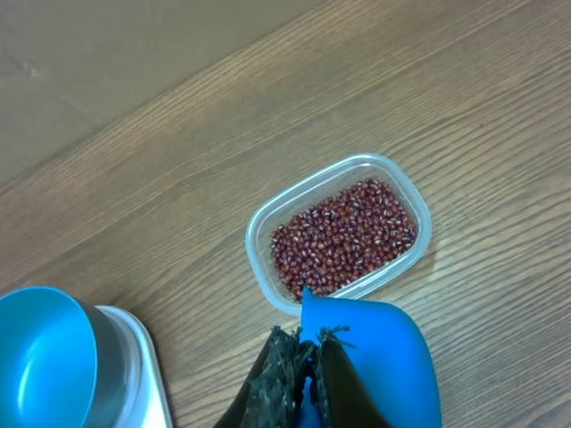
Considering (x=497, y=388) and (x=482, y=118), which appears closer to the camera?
(x=497, y=388)

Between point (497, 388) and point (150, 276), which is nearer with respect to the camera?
point (497, 388)

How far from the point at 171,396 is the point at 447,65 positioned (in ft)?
1.585

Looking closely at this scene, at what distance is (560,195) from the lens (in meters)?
0.358

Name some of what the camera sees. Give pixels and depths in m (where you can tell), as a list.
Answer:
- small blue scoop (377, 356)
- bowl (19, 364): 0.417 m

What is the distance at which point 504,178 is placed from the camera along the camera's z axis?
380mm

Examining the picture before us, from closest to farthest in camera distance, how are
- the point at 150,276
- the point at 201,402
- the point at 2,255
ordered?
the point at 201,402
the point at 150,276
the point at 2,255

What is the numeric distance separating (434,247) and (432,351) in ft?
0.325

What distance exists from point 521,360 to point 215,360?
11.54 inches

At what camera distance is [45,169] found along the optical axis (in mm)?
585

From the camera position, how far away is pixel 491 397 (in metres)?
0.321

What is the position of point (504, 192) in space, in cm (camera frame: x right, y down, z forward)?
(22.4, -2.2, 37.6)

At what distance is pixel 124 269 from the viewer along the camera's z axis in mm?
483

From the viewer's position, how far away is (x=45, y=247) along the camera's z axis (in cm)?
53.2

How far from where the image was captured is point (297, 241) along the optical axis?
37.7 cm

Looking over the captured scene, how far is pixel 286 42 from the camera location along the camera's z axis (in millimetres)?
534

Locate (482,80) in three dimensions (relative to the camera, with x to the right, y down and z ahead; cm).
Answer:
(22.7, -15.4, 42.5)

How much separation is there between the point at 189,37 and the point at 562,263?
506 mm
